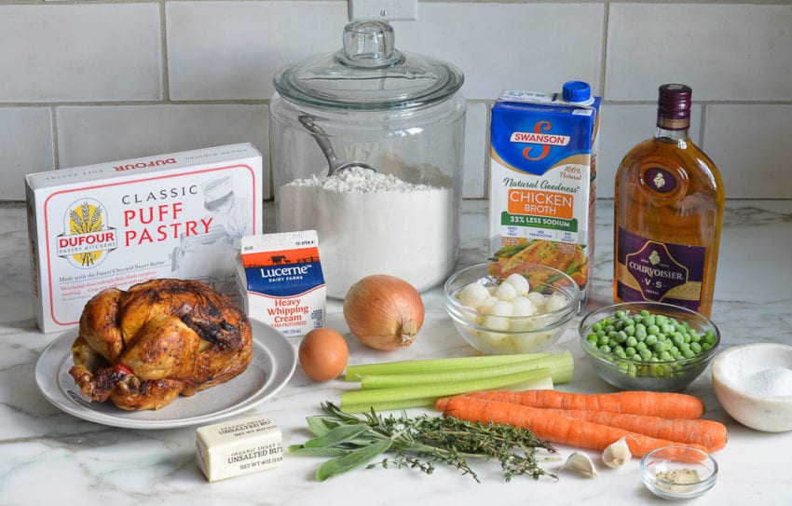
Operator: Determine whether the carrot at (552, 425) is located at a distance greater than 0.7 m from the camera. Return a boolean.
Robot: True
